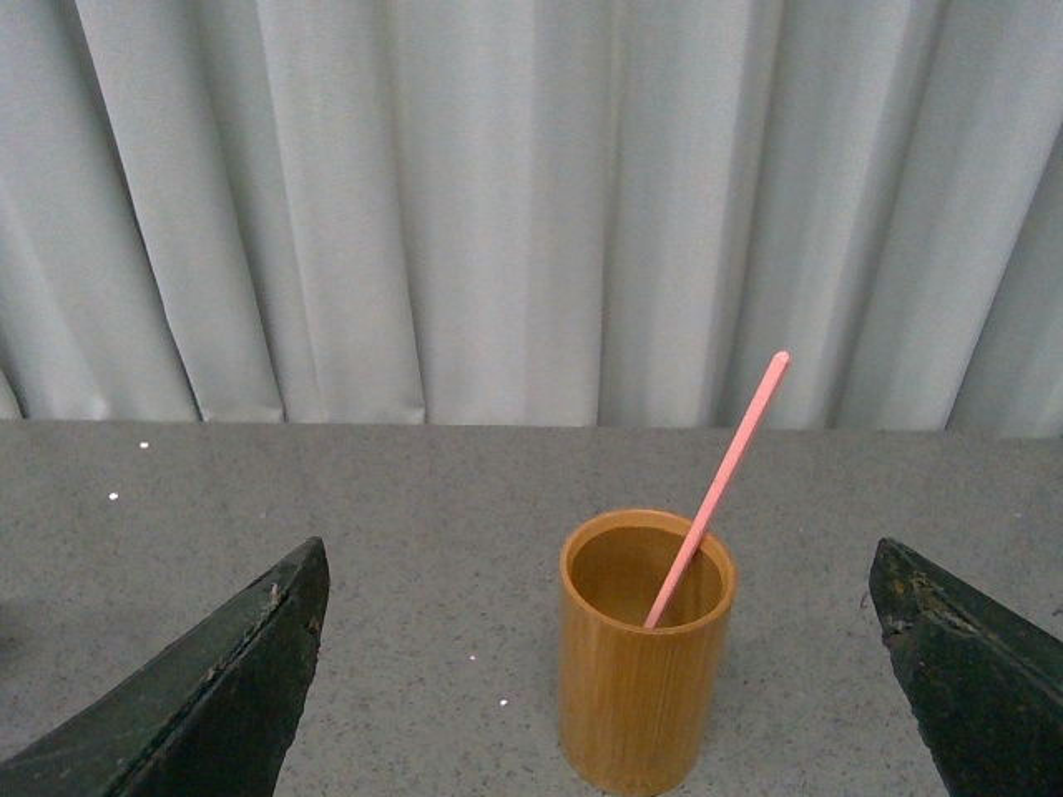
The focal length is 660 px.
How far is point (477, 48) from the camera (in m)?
0.50
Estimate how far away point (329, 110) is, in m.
0.50
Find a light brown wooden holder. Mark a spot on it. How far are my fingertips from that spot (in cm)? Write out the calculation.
Where the fingertips would meet: pixel (583, 555), depth ~ 10.0 cm
Light brown wooden holder: pixel (646, 671), depth ~ 29.1 cm
Ahead = object depth - fingertip depth = 29.1 - 10.0 = 19.1 cm
Right of the fingertips ~ 4.3 cm
Down from the fingertips ~ 9.5 cm
Total distance = sqrt(ahead**2 + right**2 + down**2) = sqrt(19.1**2 + 4.3**2 + 9.5**2) = 21.8 cm
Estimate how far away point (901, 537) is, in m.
0.52
